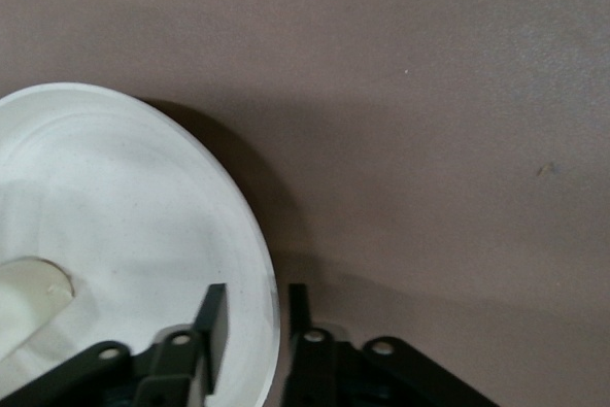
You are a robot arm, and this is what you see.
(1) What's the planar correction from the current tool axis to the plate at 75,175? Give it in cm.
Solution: left by 9 cm, then up by 5 cm
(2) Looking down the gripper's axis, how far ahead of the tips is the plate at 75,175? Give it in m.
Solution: 0.04 m
